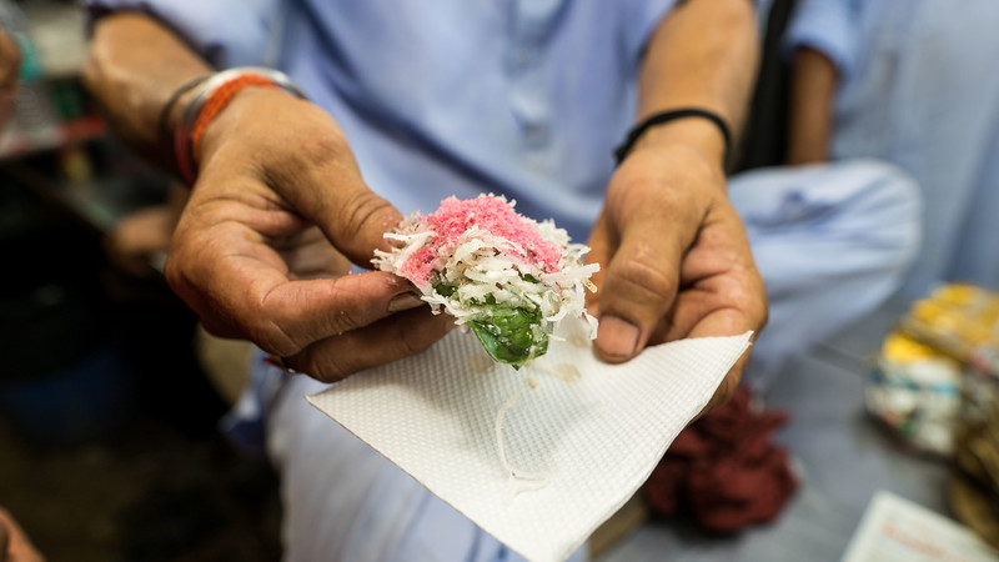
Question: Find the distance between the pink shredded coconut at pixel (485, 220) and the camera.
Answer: 248 mm

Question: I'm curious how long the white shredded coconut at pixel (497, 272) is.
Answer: 73 mm

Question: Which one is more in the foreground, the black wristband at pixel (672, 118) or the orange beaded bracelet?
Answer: The orange beaded bracelet

